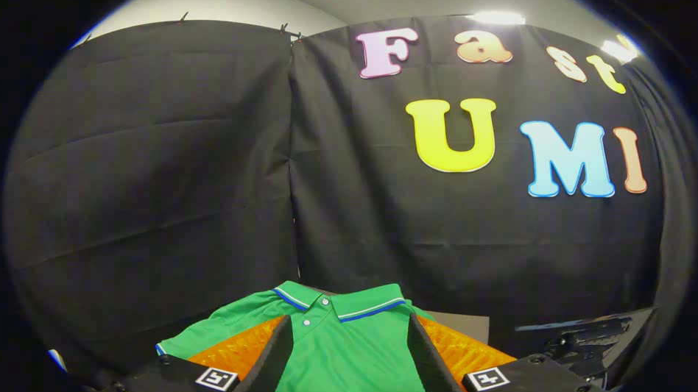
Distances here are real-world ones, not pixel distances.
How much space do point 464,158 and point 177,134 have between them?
93.2 centimetres

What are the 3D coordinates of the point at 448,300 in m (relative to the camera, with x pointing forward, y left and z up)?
(0.768, -0.373, -0.440)

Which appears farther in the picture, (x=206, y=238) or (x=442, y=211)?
(x=442, y=211)

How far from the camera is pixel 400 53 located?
2.740 ft

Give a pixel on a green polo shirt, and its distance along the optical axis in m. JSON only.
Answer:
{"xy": [349, 384], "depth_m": 0.169}

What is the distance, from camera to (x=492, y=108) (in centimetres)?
70.9

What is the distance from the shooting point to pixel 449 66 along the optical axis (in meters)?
0.771

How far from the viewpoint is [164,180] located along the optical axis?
0.556 metres

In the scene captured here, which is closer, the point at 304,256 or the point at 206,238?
the point at 206,238

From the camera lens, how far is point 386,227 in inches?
34.07

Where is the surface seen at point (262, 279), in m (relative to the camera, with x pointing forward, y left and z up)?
(0.800, 0.324, -0.343)

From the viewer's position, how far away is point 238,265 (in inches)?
28.86

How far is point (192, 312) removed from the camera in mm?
568

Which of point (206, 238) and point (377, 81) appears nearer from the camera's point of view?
point (206, 238)

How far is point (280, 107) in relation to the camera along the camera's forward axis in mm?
898

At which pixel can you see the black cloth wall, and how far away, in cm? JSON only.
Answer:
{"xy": [173, 171], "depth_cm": 57.8}

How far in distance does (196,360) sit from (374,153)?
0.855 metres

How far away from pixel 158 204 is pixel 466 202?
0.975 metres

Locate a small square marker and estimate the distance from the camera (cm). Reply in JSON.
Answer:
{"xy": [215, 377], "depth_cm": 5.1}

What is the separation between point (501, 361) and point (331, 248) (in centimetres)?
87.0
